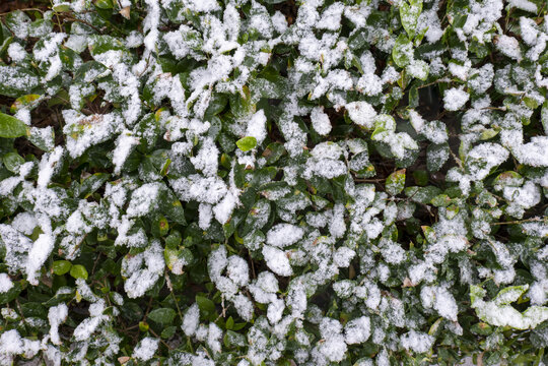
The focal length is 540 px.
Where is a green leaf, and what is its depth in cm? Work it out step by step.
Location: (402, 51)
Opposite edges: (402, 66), (403, 34)
Span in pixels = √((403 − 402)² + (66 − 34)²) = 32 px
Physical span ≈ 3.4 cm
Distance = focal length × physical span ÷ span in pixels = 540 × 3.4 ÷ 32 = 57.4 cm
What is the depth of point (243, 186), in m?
0.575
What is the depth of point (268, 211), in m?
0.592
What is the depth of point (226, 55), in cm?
55.7
